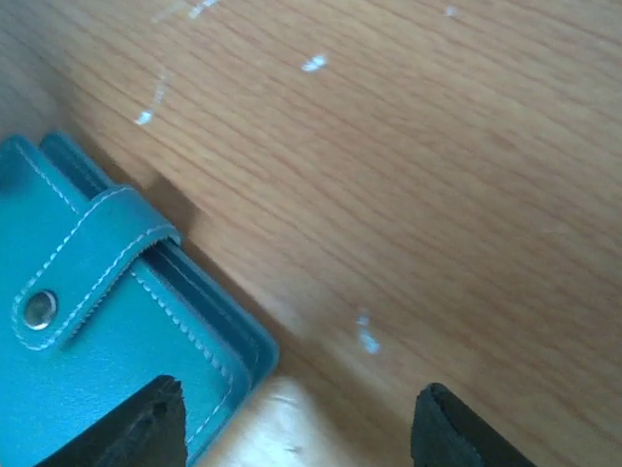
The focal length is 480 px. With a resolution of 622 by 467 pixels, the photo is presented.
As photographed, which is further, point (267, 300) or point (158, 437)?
point (267, 300)

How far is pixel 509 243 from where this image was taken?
0.103 m

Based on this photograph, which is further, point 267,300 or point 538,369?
point 267,300

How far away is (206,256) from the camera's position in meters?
0.129

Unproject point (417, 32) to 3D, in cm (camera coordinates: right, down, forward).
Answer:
(2.5, -4.8, 11.4)

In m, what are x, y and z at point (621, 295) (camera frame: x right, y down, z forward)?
(0.062, 0.012, 0.095)

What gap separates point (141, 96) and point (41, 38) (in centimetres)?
5.0

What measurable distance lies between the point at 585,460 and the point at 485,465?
0.159 ft

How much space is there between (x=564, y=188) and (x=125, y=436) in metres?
0.095

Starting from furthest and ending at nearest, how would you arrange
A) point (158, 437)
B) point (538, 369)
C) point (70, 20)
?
point (70, 20) → point (538, 369) → point (158, 437)

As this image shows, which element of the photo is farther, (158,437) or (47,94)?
(47,94)

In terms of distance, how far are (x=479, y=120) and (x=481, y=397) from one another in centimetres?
6.1

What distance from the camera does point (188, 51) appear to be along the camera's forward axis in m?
0.136

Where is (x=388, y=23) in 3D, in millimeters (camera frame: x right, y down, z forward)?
(19, -51, 116)

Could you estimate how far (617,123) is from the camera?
9.8 cm

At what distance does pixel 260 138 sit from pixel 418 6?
0.165 ft

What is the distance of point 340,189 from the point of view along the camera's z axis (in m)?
0.117

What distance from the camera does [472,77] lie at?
4.28 inches

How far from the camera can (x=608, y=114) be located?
0.099 m

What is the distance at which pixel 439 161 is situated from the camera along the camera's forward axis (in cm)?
11.0

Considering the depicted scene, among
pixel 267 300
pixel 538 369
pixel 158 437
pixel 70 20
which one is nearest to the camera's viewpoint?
pixel 158 437

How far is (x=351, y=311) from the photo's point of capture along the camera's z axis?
11.4 cm

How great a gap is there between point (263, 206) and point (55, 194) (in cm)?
5.7
